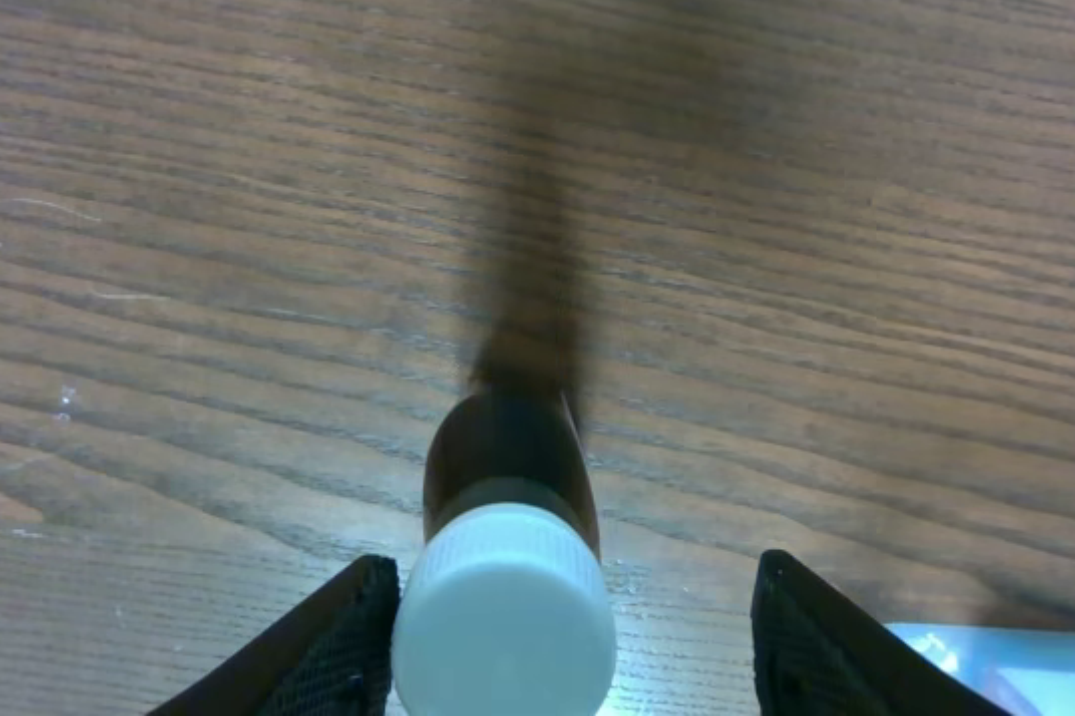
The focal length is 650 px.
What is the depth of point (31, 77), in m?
0.177
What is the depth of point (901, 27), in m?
0.185
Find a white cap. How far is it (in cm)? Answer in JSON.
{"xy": [504, 646], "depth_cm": 8.1}
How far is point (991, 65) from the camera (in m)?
0.187
